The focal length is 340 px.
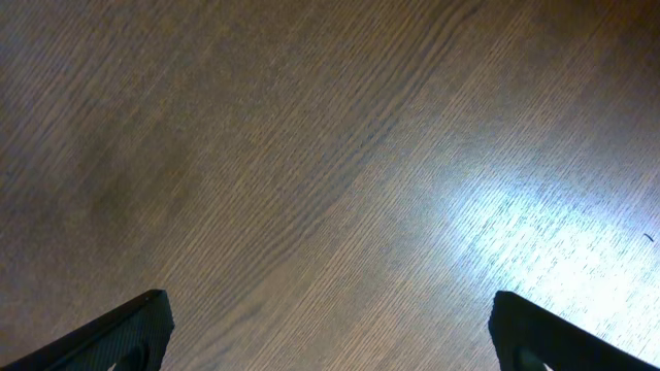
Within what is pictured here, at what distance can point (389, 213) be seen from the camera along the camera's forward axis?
0.802 feet

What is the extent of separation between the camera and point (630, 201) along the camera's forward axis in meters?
0.262

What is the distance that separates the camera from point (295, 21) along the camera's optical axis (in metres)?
0.233

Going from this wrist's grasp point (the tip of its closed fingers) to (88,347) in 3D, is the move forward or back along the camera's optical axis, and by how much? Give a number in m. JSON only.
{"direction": "back", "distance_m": 0.031}

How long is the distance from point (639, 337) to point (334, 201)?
0.273 metres

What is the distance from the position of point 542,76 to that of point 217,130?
244 millimetres

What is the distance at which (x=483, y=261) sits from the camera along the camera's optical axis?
25.3 cm

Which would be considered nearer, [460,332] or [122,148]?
[122,148]

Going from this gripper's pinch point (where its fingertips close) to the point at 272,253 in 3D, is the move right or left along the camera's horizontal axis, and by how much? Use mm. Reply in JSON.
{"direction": "left", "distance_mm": 39}

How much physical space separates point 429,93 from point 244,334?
0.723 feet

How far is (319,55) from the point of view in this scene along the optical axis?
0.235m

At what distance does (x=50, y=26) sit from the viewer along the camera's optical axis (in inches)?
8.58

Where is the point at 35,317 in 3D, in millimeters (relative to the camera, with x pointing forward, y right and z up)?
(227, -200, -92)

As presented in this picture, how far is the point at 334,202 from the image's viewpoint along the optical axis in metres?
0.241

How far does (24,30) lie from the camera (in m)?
0.217

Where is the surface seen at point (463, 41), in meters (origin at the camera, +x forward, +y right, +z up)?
(0.244, 0.100, 0.105)

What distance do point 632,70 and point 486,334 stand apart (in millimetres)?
234

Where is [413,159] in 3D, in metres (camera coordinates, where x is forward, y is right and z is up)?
(0.244, 0.063, 0.018)

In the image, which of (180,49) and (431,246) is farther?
(431,246)

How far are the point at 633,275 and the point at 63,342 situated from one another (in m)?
0.362

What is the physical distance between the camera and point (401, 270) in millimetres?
248

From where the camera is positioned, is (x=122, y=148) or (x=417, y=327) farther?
(x=417, y=327)

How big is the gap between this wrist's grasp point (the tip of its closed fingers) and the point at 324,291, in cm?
15.5

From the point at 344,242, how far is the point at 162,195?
0.433 ft

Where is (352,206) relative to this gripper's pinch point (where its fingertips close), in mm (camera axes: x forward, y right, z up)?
(147, 18, 19)
